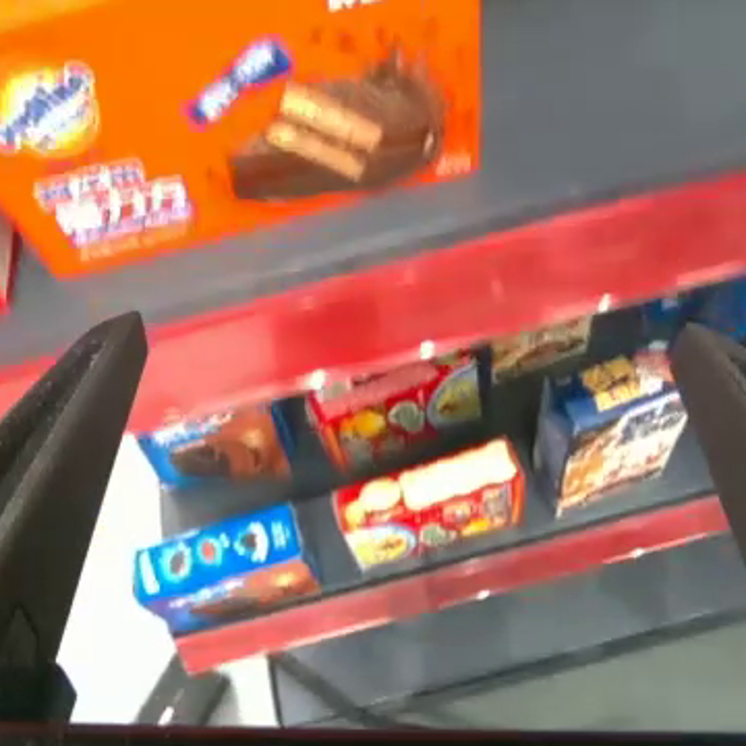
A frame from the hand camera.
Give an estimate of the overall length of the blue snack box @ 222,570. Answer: It's about 13.3 centimeters long.
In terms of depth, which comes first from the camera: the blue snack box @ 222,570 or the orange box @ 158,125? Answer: Should be the orange box.
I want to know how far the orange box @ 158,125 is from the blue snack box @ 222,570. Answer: Best guess: 37.8 centimeters.
